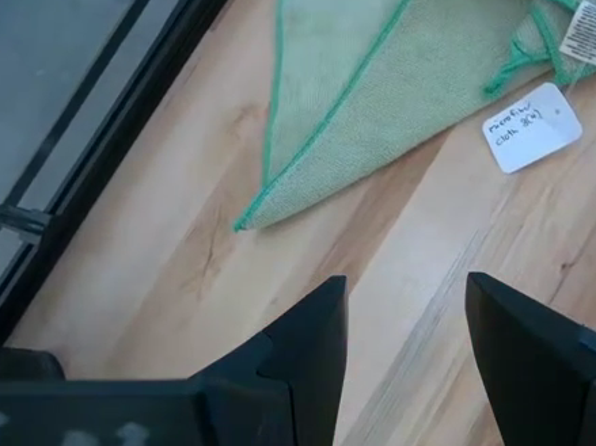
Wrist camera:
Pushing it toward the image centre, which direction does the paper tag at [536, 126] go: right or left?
left
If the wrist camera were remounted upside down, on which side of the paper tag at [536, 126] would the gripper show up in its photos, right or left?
right
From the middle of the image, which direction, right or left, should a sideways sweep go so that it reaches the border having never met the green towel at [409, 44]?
left
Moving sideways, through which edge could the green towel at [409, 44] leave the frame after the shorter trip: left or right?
right
